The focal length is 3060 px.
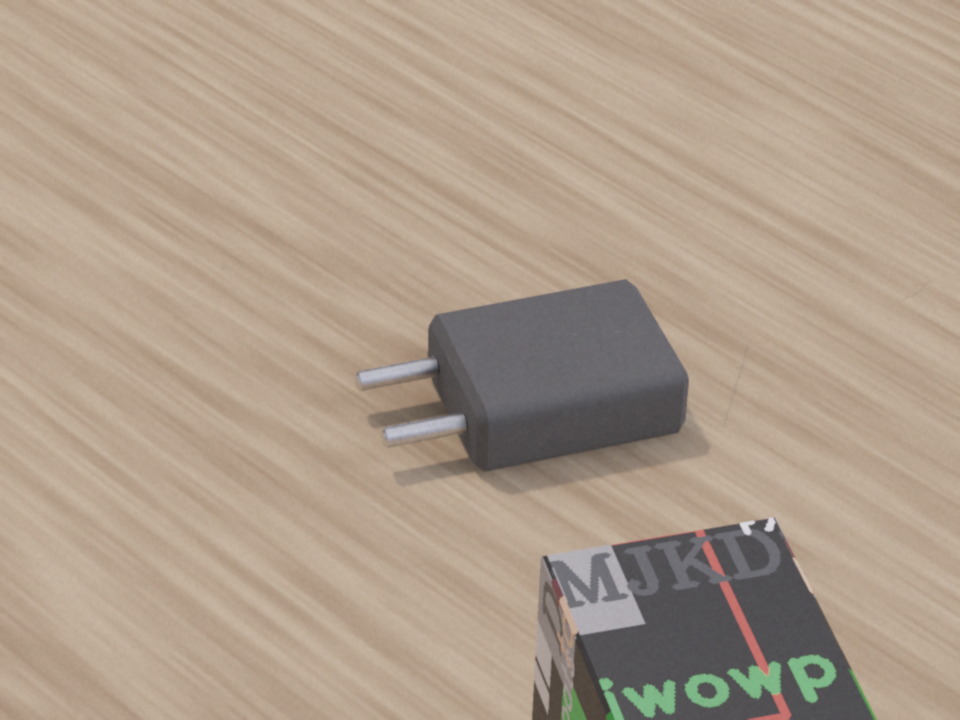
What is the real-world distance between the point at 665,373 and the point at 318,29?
0.564 ft

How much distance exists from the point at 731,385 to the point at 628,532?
5.3 cm

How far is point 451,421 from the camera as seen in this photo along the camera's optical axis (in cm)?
63.6

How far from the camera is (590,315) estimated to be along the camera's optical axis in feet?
2.144

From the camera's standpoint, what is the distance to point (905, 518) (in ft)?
2.076

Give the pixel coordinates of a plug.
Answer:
[545,376]

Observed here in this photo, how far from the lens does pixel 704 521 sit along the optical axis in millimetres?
630

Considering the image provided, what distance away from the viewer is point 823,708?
1.550 ft

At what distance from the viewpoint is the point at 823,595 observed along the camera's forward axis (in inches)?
24.20

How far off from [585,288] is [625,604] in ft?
0.592

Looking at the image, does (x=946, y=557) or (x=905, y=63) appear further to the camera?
(x=905, y=63)

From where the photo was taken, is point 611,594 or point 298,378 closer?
point 611,594

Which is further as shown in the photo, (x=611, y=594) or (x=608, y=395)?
(x=608, y=395)

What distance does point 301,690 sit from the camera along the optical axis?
59.0 cm

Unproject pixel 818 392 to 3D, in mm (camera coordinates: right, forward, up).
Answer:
(73, 663, -7)

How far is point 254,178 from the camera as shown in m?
0.717

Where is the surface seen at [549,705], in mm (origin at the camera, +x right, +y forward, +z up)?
(12, 508, -57)

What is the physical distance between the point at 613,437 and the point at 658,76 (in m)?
0.142
